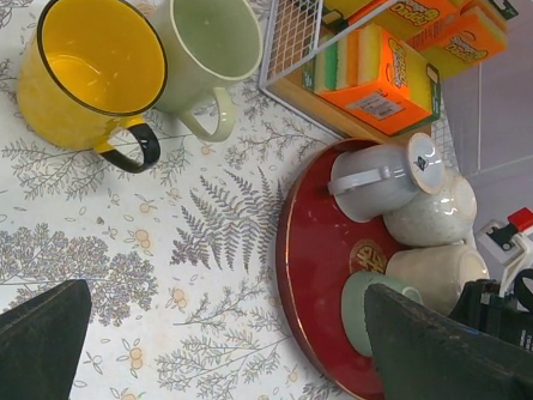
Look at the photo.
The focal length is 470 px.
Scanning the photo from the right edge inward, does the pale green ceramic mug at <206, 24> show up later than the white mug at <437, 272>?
yes

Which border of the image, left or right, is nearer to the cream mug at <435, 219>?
right

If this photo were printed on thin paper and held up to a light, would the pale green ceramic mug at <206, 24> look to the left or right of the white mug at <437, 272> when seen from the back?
right

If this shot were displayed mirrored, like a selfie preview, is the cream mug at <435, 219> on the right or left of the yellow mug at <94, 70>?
left

